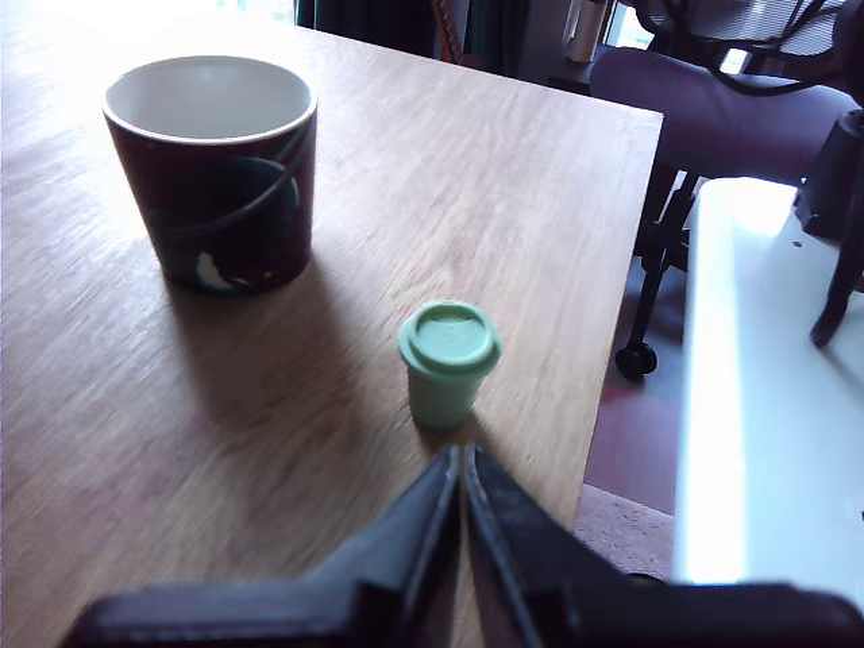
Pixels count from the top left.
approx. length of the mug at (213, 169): 11 centimetres
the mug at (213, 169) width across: 7 centimetres
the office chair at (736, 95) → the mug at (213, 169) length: 126 centimetres
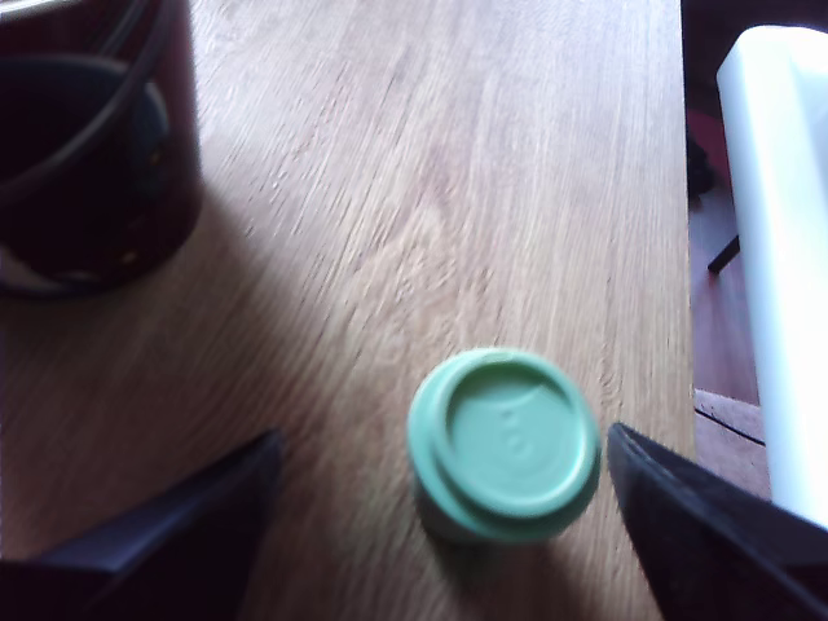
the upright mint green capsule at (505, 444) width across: 4 centimetres
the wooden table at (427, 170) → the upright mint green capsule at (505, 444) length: 12 centimetres
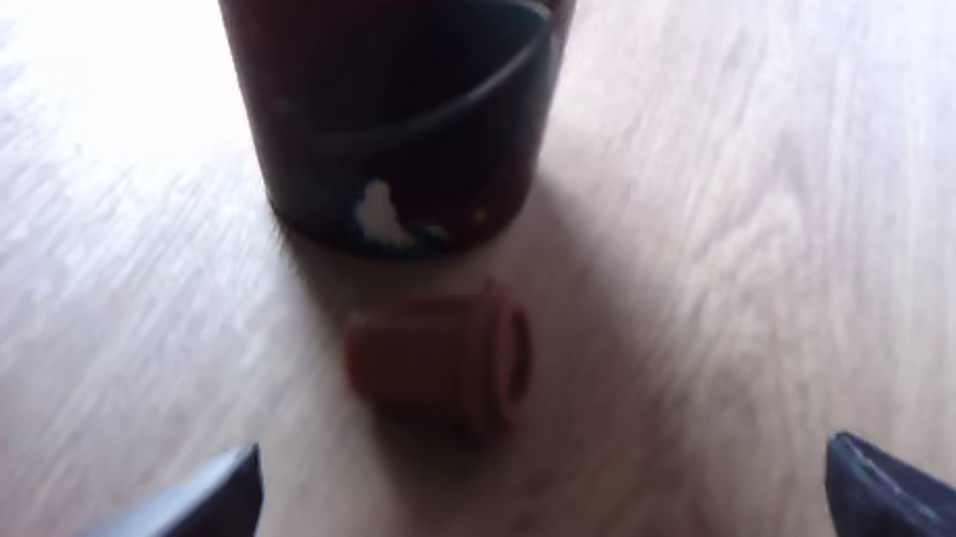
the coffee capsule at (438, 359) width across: 4 centimetres
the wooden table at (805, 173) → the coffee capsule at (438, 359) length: 13 centimetres
